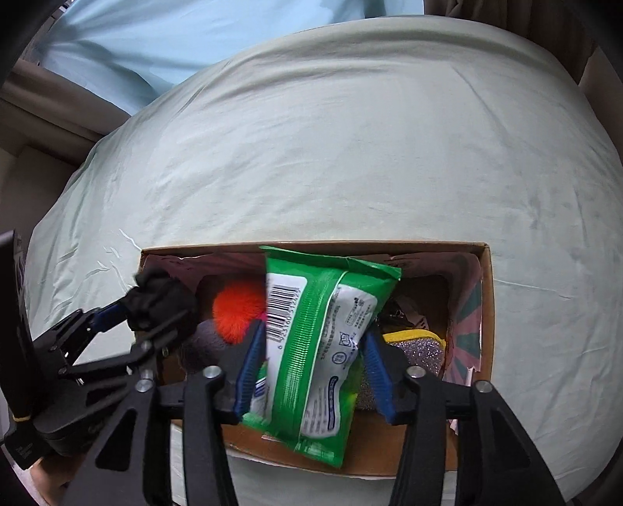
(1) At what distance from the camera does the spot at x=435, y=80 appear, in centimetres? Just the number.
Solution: 24.1
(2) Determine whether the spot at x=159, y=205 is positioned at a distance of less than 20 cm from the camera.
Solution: No
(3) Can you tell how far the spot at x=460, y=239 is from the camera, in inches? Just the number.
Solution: 8.1
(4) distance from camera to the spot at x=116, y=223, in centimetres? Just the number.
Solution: 39.7
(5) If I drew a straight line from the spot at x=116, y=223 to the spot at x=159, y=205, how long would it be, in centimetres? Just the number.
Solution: 17.7
